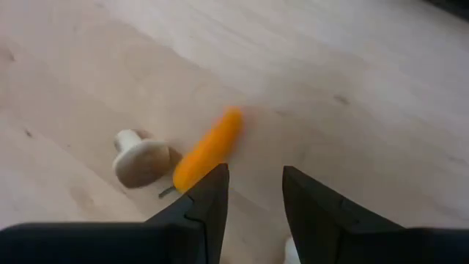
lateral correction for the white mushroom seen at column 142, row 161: left
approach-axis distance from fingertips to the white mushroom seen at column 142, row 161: 8mm
